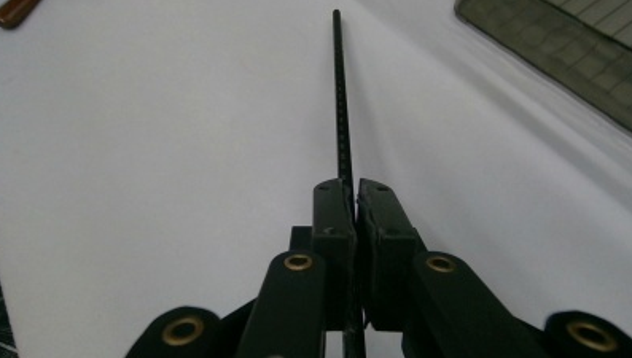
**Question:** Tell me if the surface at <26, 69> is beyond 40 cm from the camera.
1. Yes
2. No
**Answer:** 2

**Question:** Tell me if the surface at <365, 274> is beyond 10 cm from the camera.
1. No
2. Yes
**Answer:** 1

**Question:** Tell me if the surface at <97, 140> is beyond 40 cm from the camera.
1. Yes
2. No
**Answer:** 2

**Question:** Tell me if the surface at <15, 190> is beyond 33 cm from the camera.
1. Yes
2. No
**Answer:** 2

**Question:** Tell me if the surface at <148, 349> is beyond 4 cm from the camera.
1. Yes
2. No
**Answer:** 1

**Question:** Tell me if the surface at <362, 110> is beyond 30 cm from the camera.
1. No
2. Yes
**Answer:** 1

